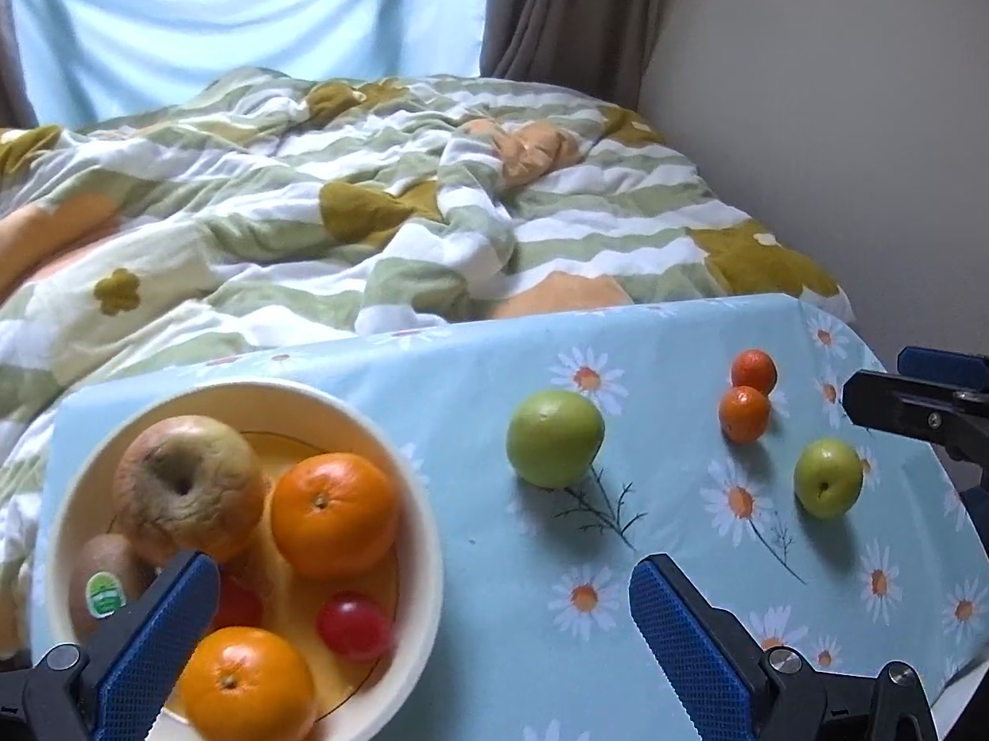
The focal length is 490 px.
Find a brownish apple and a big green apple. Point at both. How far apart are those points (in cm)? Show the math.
Brownish apple: pixel (188, 484), depth ≈ 18.9 cm
Big green apple: pixel (555, 439), depth ≈ 23.0 cm
Gap in the image plane ≈ 16.3 cm
Depth gap = 23.0 - 18.9 = 4.1 cm
Total distance = sqrt(gap in the image plane^2 + depth gap^2) = sqrt(16.3^2 + 4.1^2) = 16.8 cm
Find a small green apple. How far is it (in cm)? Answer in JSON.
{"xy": [828, 476], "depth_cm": 23.0}
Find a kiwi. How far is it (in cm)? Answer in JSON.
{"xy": [100, 583], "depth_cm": 17.6}
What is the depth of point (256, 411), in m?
0.254
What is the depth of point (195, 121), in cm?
73.4
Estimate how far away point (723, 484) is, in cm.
26.9
